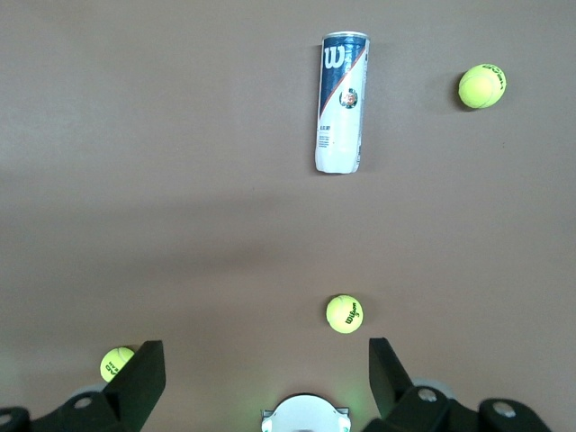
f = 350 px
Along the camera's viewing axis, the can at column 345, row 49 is 0.516 metres out.
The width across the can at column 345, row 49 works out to 0.071 metres.
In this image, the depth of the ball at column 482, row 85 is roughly 0.537 metres.
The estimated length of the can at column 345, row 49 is 0.211 metres.
